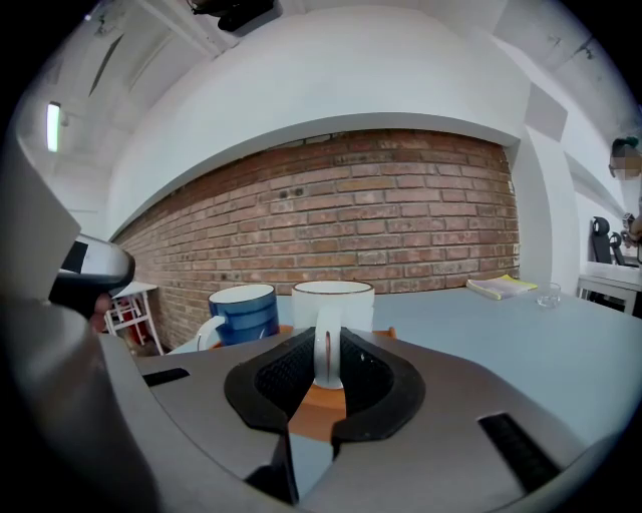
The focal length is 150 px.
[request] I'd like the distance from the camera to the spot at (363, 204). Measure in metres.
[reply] 0.550 meters.
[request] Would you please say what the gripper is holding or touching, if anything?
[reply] The gripper's black fingers are around the handle of a white cup.
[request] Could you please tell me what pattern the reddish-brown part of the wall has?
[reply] A brick pattern
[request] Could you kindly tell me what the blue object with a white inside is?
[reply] A blue cup or mug
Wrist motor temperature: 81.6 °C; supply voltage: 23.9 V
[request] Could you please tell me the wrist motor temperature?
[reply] The wrist motor temperature is 81.6 °C.
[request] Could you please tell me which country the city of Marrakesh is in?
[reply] Morocco
